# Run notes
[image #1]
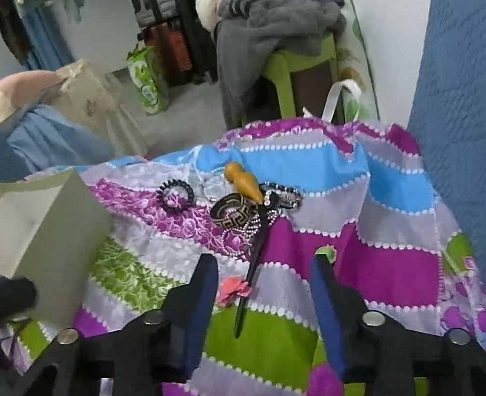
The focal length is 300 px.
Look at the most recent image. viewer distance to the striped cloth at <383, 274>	0.257 meters
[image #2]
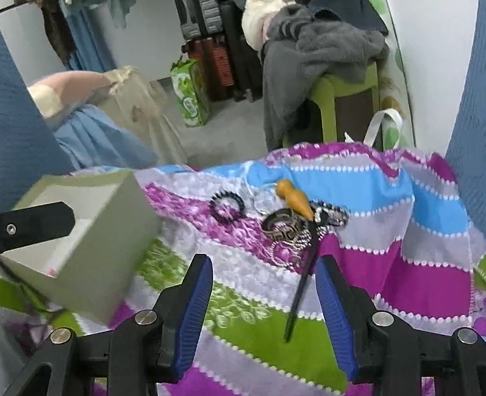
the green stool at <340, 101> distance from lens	0.714 meters
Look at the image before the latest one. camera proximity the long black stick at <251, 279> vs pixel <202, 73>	the long black stick at <251, 279>
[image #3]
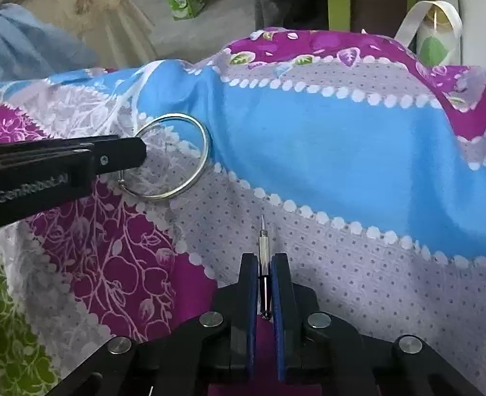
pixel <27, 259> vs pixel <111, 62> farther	pixel <111, 62>
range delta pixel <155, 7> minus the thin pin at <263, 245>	1.222 meters
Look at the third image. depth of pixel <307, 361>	0.067 meters
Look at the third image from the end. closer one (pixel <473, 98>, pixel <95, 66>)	pixel <473, 98>
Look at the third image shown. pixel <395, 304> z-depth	0.105 meters
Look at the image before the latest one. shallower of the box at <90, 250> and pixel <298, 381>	pixel <298, 381>
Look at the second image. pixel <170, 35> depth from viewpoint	2.091 meters
